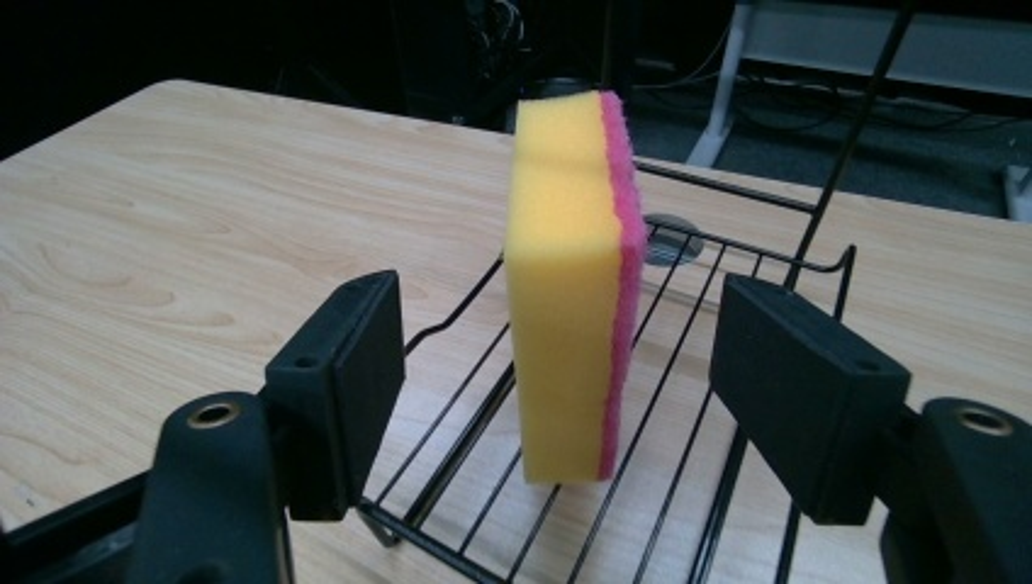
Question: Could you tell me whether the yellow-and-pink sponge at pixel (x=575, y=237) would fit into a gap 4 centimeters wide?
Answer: Yep.

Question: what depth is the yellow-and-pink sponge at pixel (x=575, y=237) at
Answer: Around 10.9 centimeters.

